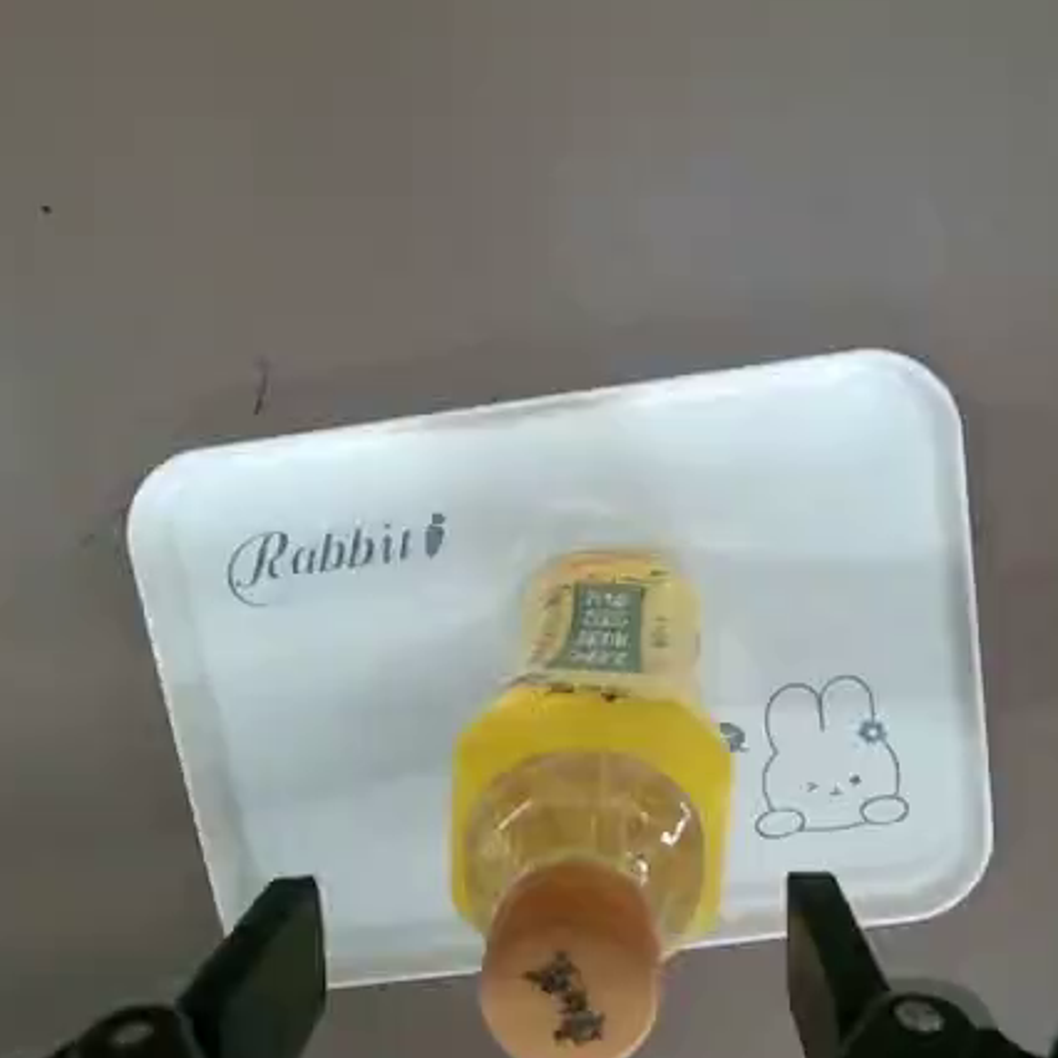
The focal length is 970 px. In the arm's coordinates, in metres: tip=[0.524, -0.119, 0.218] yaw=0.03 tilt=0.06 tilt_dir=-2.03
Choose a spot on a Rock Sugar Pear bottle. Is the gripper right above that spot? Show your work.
Rock Sugar Pear bottle: pixel (579, 805)
Where the gripper would land: (563, 883)
Gap right in the image ≈ 0.001 m
Gap up in the image ≈ 0.003 m
Image right, in the arm's axes = (cos(yaw), sin(yaw)) = (cos(0.03), sin(0.03)) = (1.000, 0.030)
Image up, in the arm's axes = (-sin(yaw), cos(yaw)) = (-0.030, 1.000)
Move = gap right * image right + gap up * image up = 0.001 * (1.000, 0.030) + 0.003 * (-0.030, 1.000) = (0.001, 0.003) m
Target = tip + move = (0.524, -0.119) + (0.001, 0.003) = (0.525, -0.116) m
Distance to move = sqrt(0.001^2 + 0.003^2) = 0.003 m
Lined up (within 0.02 m)? 0.003 < 0.02, so yes
